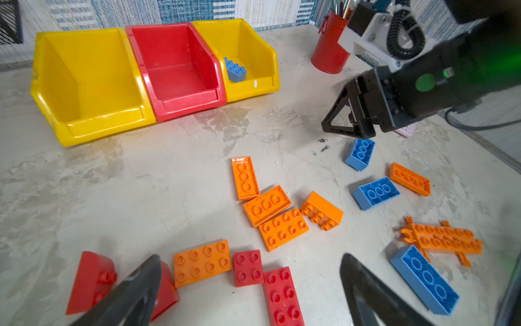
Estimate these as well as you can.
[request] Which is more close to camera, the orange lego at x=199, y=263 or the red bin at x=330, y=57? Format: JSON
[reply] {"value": "orange lego"}
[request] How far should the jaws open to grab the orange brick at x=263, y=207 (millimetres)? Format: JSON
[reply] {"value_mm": 33}
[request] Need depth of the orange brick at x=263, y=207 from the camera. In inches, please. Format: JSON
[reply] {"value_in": 10.1}
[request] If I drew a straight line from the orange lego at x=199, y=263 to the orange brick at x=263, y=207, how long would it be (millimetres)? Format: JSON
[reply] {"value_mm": 101}
